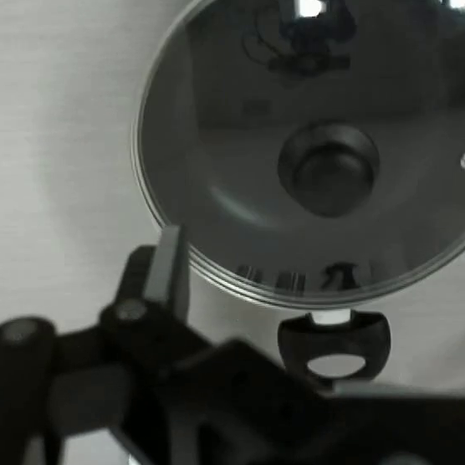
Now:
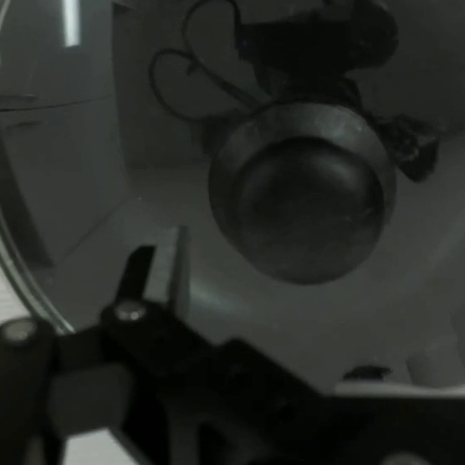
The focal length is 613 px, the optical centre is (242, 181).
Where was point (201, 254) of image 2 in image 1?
[244, 188]
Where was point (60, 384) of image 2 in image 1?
on the gripper
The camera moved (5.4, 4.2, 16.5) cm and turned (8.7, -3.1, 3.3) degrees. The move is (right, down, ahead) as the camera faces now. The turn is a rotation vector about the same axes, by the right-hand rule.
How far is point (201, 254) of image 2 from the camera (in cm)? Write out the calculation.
In image 1: (244, 188)
Lens distortion: small
Corrected for the turn = (244, 188) rotated by (-8.7, 3.1, -3.3) degrees = (281, 281)
Shift in x = 281 - 201 = 80 px
Pixels from centre = 281 - 242 = 39 px
Depth = (focal length · move right - pixels from centre · move ahead) / shift = (613 · 5.4 - 39 · 16.5) / 80 = (3310.2 - 643.5) / 80 = 2666.7 / 80 = 33.3 cm
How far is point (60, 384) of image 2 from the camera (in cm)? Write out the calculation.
In image 1: it moves with the camera, so can't triangulate
Depth by eye ≈ 10.4 cm
